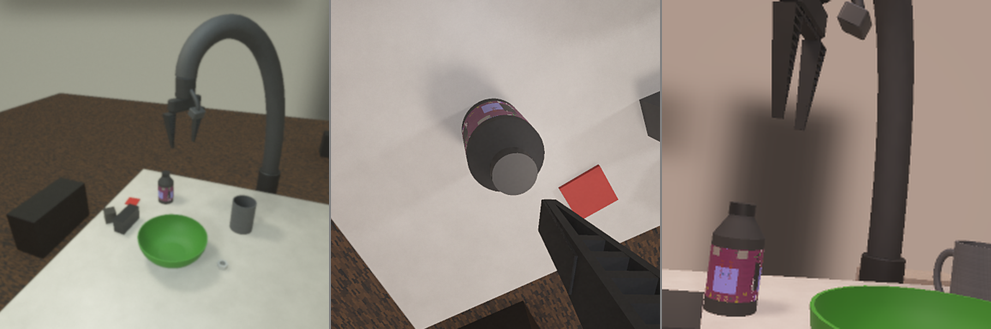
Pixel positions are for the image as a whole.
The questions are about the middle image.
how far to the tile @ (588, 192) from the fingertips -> ~28.1 centimeters
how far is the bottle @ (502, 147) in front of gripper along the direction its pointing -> ~11.6 centimeters
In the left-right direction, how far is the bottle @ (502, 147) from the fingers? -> right 4.9 centimeters
